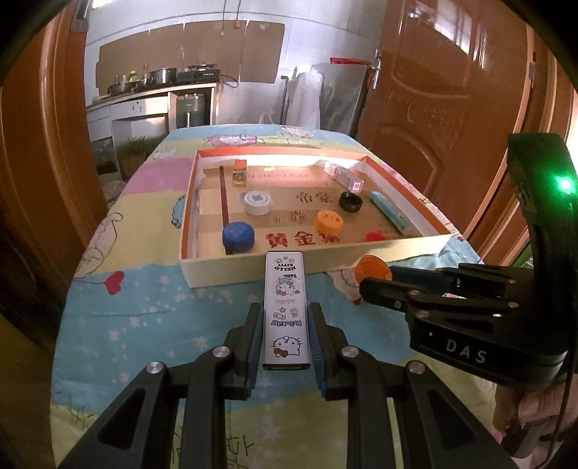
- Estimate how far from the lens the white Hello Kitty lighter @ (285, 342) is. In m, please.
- 0.112 m
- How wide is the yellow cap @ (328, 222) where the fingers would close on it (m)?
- 0.029 m
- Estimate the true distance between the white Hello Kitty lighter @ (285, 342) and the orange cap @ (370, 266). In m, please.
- 0.095 m
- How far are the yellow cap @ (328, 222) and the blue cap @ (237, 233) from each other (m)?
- 0.094 m
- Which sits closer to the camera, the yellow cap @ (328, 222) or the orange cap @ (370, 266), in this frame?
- the orange cap
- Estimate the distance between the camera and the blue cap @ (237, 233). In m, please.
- 0.194 m
